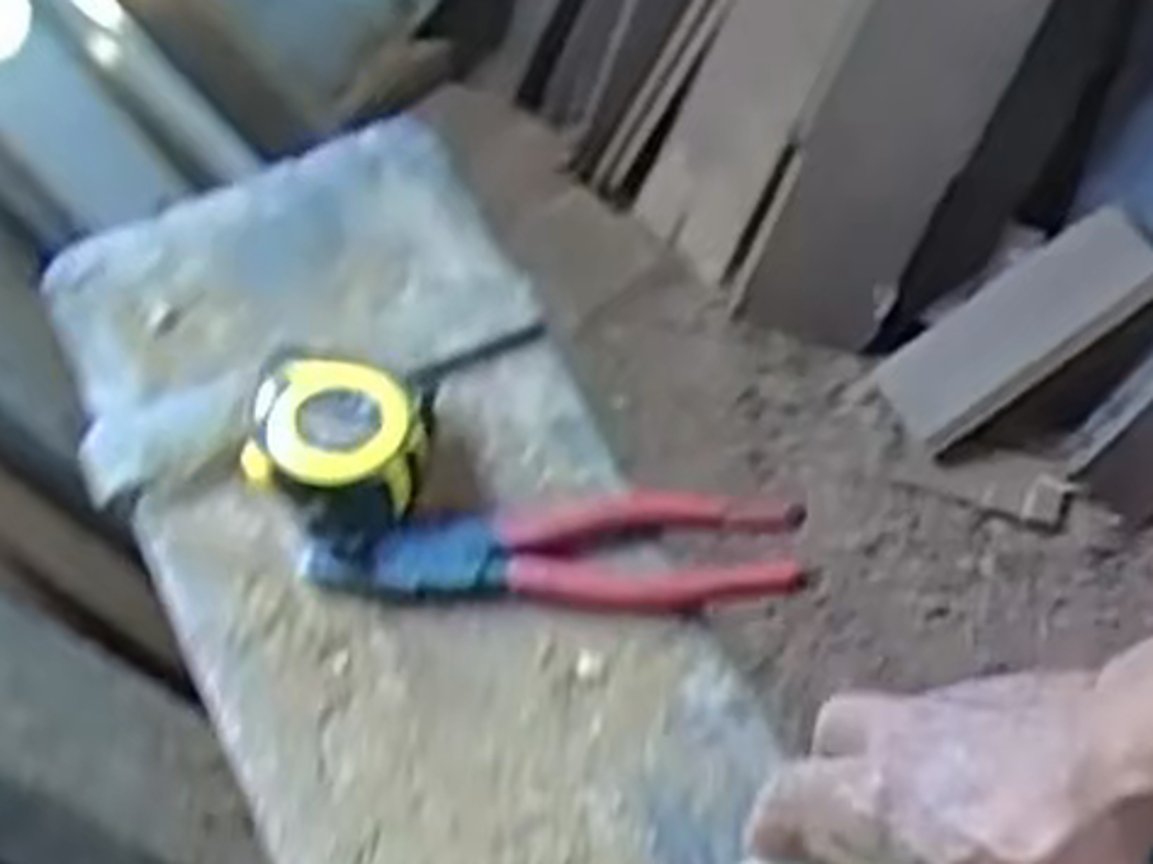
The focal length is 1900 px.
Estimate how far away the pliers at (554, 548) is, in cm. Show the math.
Edge pixels: (303, 561), (801, 561)
Actual span parallel to the image plane ~ 19.7 cm
Span in pixels = 801 - 303 = 498 px
Depth = focal length * actual span / span in pixels = 1900 * 19.7 / 498 = 75.2 cm
